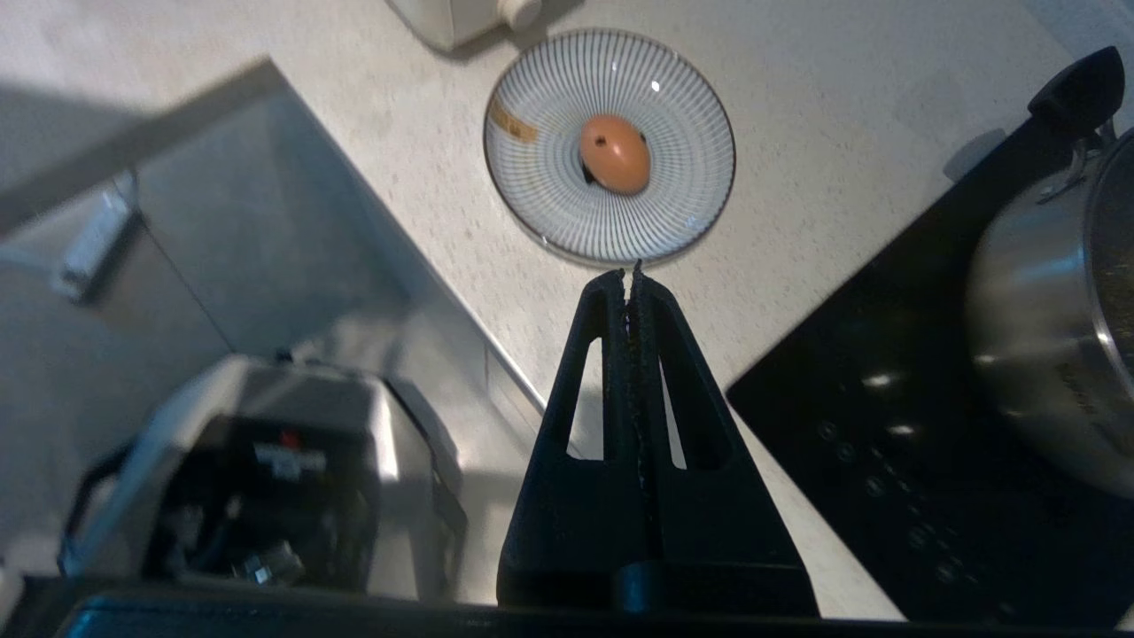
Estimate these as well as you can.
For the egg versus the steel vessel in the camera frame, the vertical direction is up.
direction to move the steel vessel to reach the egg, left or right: left
